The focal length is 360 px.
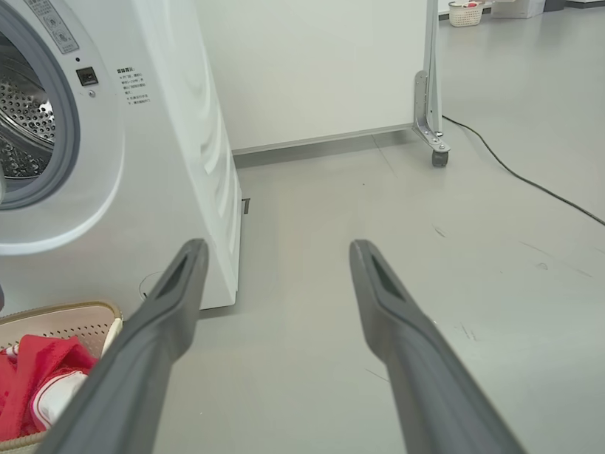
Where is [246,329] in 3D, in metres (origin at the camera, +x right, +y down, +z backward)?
(-0.105, 0.186, -0.661)

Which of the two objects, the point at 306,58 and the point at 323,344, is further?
the point at 306,58

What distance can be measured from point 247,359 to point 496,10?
127.31 inches

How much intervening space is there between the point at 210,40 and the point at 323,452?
3.175 ft

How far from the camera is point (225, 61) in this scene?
992 millimetres

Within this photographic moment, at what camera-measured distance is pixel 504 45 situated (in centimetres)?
207.2

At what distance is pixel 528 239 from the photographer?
77.6 centimetres

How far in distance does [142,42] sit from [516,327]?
673mm

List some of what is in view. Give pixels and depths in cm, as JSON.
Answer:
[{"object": "grey rubber gasket", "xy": [66, 99], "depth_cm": 42.9}, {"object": "washing machine", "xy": [162, 99], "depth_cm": 43.6}, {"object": "clothes", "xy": [27, 381], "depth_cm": 46.1}, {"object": "perforated steel drum", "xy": [6, 99], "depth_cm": 44.3}]

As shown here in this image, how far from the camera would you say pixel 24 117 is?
457 millimetres

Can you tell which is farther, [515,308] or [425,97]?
[425,97]

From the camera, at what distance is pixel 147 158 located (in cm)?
47.6

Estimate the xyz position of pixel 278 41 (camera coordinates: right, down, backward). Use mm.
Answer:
(-70, -510, -980)

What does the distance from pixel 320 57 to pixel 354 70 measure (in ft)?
0.348

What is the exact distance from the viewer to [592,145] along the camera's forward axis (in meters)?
1.055

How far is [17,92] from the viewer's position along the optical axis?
440 millimetres

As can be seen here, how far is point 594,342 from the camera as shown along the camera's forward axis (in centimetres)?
57.4

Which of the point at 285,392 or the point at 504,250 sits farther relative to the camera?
the point at 504,250
